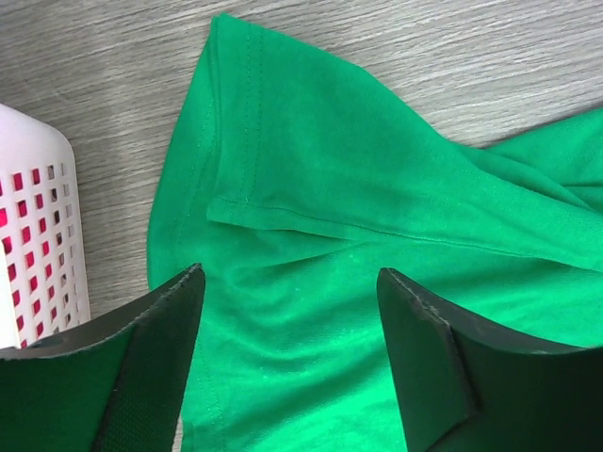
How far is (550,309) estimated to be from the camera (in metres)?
0.20

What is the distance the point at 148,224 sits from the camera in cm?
20.1

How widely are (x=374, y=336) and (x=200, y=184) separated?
0.13 metres

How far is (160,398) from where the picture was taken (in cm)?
9.9

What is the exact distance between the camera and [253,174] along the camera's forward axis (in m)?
0.19

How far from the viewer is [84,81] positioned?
187mm

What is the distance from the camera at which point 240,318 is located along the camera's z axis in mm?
213

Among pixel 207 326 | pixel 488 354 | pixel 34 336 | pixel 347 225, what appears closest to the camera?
pixel 488 354

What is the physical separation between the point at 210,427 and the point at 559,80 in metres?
0.27

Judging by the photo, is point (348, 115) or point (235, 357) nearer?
point (348, 115)

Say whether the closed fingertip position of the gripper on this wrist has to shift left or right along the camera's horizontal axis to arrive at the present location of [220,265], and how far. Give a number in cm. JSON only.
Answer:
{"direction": "left", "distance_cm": 4.2}

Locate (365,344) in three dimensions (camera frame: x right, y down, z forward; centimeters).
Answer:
(3.6, 6.7, 21.2)

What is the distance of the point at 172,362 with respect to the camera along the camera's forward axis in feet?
0.36

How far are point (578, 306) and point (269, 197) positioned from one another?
175 mm

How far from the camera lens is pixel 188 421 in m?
0.23

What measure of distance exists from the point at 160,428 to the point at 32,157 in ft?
0.39

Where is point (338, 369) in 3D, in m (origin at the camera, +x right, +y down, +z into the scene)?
(0.021, 0.083, 0.216)

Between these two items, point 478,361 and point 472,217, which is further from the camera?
point 472,217

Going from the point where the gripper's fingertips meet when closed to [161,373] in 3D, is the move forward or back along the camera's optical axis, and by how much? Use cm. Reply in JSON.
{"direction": "back", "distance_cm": 4.9}

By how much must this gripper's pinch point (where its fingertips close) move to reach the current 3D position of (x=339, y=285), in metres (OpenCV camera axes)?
(0.024, 0.014, 0.055)

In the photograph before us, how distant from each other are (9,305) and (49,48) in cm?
13.4

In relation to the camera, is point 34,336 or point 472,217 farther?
point 472,217

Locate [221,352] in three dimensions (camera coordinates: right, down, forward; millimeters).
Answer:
(-48, 74, 220)

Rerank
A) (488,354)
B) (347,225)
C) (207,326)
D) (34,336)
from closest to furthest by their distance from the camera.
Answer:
(488,354) → (34,336) → (347,225) → (207,326)

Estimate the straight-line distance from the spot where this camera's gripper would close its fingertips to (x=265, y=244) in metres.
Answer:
0.05

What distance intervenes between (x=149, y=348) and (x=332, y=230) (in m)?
0.12

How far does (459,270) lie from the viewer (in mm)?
196
